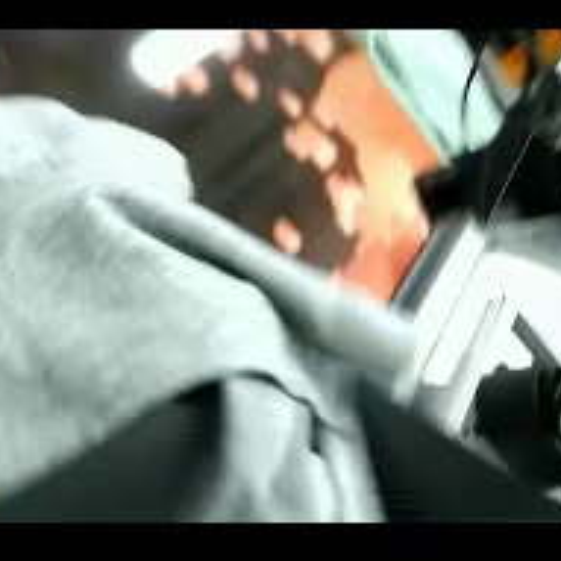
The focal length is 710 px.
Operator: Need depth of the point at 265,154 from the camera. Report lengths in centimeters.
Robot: 70.6 cm from the camera.
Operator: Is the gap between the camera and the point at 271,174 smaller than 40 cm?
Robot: no
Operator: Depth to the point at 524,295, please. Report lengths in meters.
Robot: About 0.912 m.
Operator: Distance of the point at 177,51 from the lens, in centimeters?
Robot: The depth is 66.3 cm.
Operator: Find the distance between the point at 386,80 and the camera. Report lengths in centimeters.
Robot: It's roughly 86.4 cm from the lens.
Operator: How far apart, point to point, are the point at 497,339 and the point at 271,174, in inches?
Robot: Just about 13.0 in.
